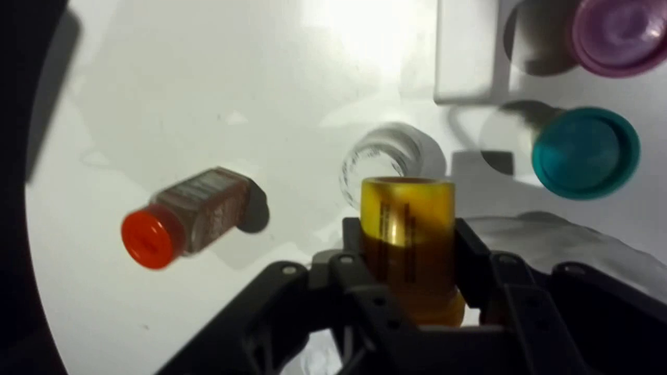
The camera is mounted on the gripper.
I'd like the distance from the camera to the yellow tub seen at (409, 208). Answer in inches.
5.8 inches
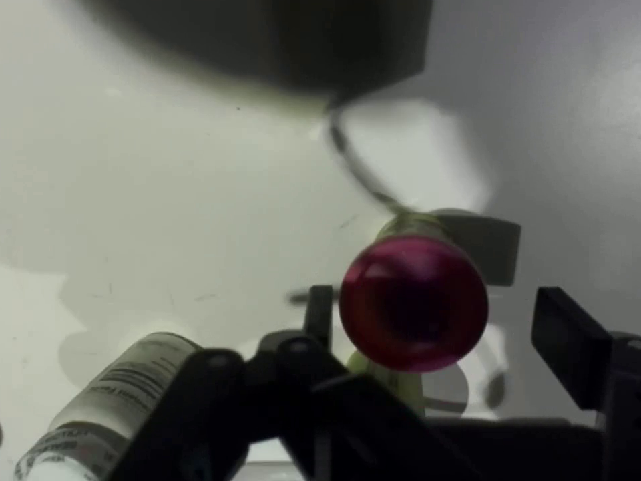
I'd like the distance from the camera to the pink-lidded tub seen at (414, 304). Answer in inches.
6.5 inches
